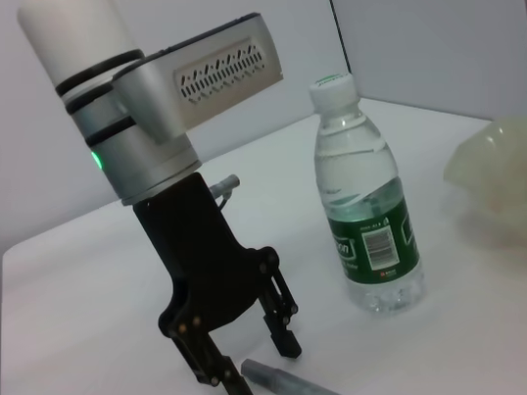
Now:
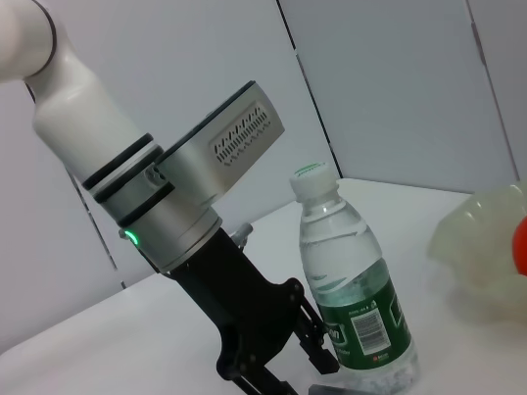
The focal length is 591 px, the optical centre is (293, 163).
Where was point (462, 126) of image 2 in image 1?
[492, 48]
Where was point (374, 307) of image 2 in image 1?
[386, 224]
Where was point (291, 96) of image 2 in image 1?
[314, 8]
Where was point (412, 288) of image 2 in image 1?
[424, 210]
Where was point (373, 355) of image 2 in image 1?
[381, 270]
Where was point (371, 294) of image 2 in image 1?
[384, 212]
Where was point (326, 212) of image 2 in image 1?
[345, 125]
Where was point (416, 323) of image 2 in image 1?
[426, 244]
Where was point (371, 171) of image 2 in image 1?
[391, 91]
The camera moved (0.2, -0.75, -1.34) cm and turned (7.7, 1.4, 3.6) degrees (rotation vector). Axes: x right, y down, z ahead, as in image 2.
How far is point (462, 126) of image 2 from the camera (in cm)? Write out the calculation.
In image 1: (492, 48)
Lens distortion: small
Without the rotation = (492, 48) rotated by (-7.7, -1.4, -3.6) degrees = (468, 118)
Parallax in y = 118 − 126 = -8 px, too small to triangulate
Depth by eye ≈ 71.8 cm
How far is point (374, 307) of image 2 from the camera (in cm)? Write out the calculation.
In image 1: (386, 224)
Lens distortion: small
Without the rotation = (386, 224) rotated by (-7.7, -1.4, -3.6) degrees = (379, 300)
Parallax in y = 300 − 307 = -7 px, too small to triangulate
Depth by eye ≈ 42.6 cm
